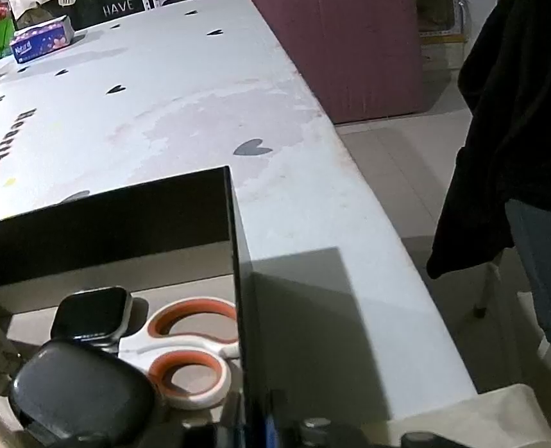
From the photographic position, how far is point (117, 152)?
41.7 cm

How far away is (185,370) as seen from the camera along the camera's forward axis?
8.39 inches

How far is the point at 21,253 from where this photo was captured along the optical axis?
0.787ft

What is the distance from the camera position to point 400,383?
199 millimetres

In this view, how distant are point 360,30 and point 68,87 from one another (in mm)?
1359

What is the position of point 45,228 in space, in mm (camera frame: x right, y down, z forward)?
(-122, 0, 233)

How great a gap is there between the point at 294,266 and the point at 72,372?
13.4 centimetres

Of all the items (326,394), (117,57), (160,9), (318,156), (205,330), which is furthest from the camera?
(160,9)

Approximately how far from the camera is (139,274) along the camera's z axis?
0.841ft

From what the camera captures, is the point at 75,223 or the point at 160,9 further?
the point at 160,9

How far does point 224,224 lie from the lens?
244 mm

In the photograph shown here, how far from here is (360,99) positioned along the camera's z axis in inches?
72.38

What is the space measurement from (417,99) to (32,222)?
1872 millimetres

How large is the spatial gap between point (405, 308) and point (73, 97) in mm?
520

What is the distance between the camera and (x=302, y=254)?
0.274 metres

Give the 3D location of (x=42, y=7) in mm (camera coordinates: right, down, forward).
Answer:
(-1006, -992, 1777)

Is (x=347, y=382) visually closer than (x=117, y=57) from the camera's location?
Yes

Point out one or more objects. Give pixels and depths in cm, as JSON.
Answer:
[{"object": "smartwatch", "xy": [92, 312], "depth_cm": 23.8}, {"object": "black box", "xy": [95, 233], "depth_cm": 23.9}, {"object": "black case", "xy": [80, 394], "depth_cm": 17.6}, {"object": "tissue pack", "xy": [42, 38], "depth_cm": 81.7}, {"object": "pink cushion", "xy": [319, 24], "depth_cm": 166.6}]
